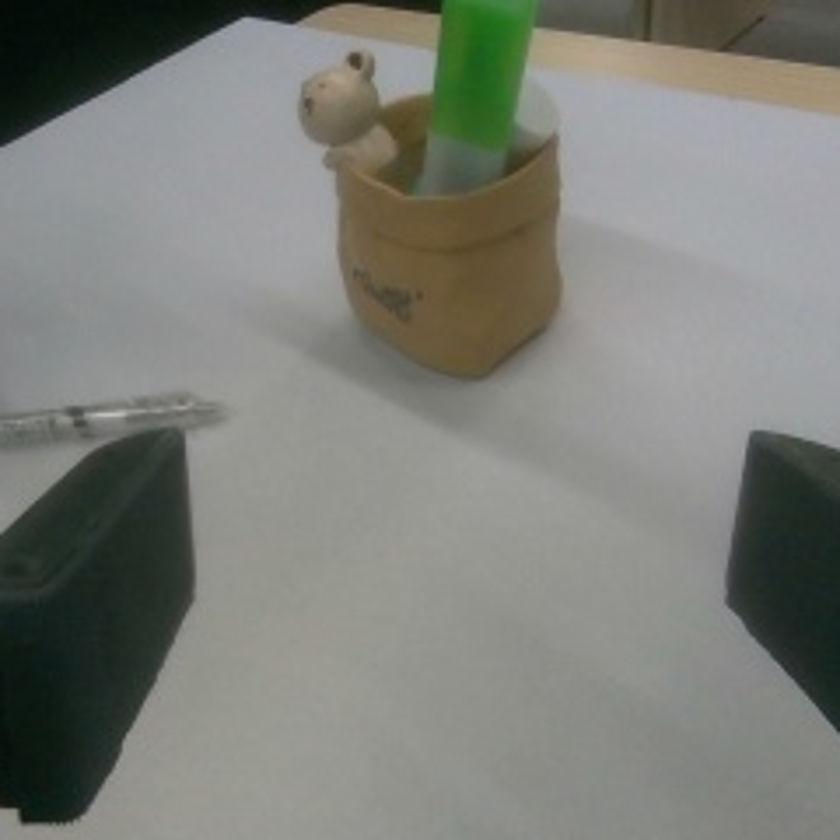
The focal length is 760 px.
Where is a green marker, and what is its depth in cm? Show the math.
Location: (477, 89)
Opposite edges: (436, 91), (519, 104)
Span in pixels = √((519 − 436)² + (104 − 91)²) = 84 px
Physical span ≈ 2.4 cm
Distance from the camera = focal length × physical span ÷ span in pixels = 760 × 2.4 ÷ 84 = 21.7 cm
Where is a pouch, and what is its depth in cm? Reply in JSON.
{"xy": [453, 264], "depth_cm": 24.6}
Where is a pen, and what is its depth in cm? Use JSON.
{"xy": [57, 421], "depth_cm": 29.2}
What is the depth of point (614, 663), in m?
0.20
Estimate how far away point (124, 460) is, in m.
0.09
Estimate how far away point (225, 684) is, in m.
0.21
